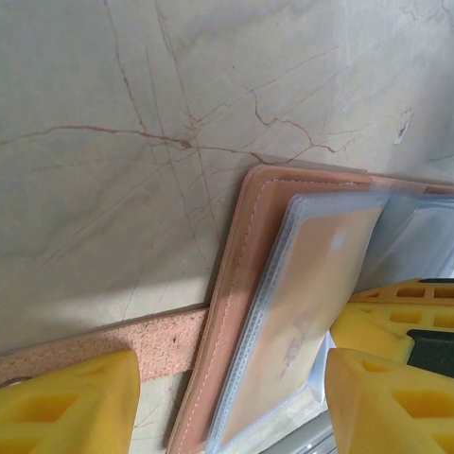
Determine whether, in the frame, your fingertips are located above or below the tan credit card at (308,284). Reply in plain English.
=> The fingertips appear below the tan credit card at (308,284) in the frame.
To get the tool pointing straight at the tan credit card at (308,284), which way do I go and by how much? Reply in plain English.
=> 0.025m to the right and 0.005m up to line up with the tan credit card at (308,284).
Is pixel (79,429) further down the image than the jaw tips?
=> Yes.
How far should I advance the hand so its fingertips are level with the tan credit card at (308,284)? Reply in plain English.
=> 0.029m ahead.
